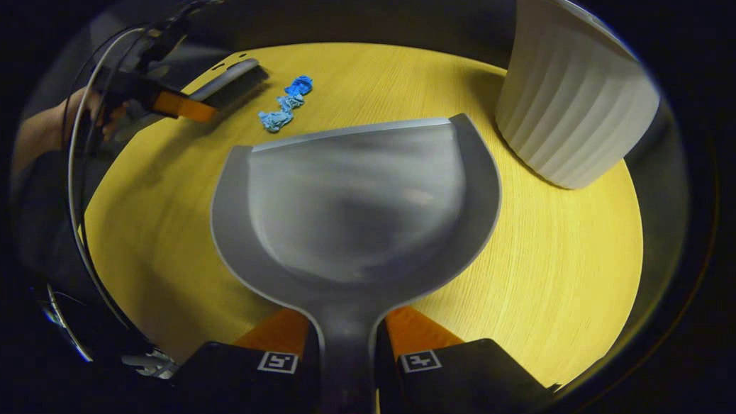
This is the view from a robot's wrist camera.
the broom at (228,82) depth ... 0.23 meters
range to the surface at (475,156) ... 0.15 meters
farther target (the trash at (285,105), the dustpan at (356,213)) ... The trash
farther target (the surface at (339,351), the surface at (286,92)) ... The surface at (286,92)
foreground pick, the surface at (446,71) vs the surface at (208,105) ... The surface at (208,105)
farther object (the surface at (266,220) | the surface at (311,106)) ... The surface at (311,106)
